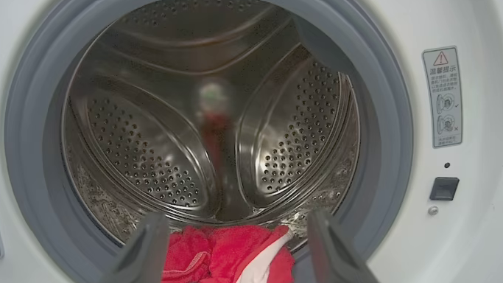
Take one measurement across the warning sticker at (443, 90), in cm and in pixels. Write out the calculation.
True size ≈ 8.2 cm
Endpoints: (439, 48), (450, 145)
Size in the image = √((450 - 439)² + (145 - 48)²) = 98 px
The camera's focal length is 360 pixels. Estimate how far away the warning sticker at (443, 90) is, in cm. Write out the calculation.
Distance from the camera = focal length × true size / size in the image = 360 × 8.2 / 98 = 30.1 cm
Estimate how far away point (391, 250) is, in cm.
35.0
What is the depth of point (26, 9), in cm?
24.1
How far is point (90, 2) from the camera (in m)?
0.24
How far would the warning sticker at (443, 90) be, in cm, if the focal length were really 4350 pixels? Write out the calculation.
Distance from the camera = focal length × true size / size in the image = 4350 × 8.2 / 98 = 364.0 cm
